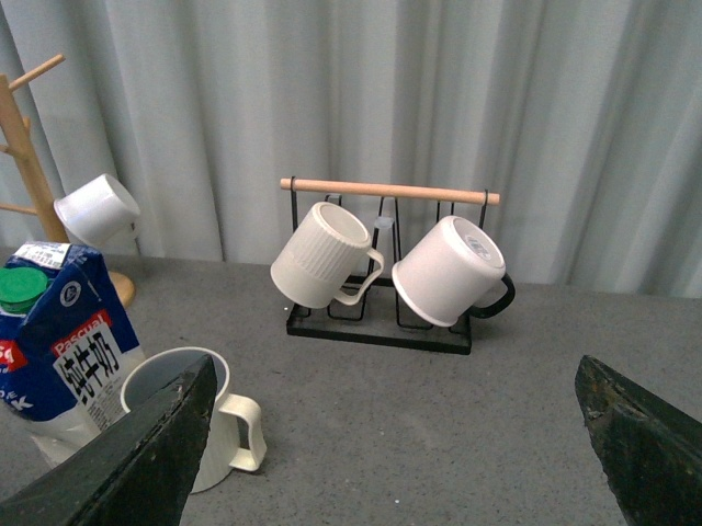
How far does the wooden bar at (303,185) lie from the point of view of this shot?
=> About 51.0 centimetres.
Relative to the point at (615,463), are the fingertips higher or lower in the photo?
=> Higher.
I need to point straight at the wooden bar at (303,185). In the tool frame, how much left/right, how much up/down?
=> 6.6 centimetres to the left; 10.2 centimetres down.
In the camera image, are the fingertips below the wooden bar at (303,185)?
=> Yes.
